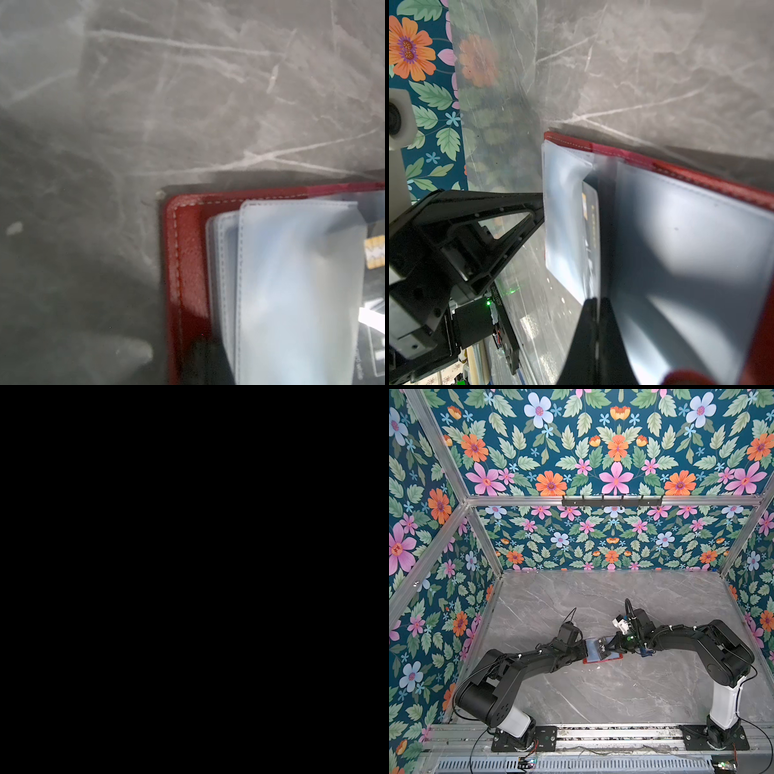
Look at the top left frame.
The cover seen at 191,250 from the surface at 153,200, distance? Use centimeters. I'd say 1.9 cm.
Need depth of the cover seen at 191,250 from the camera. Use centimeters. Somewhere near 9.3 cm.
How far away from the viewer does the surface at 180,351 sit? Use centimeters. Looks like 9.3 cm.
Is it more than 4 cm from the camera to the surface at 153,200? yes
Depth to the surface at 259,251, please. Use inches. 3.8 in from the camera.
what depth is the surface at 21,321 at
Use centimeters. Depth: 7.8 cm.
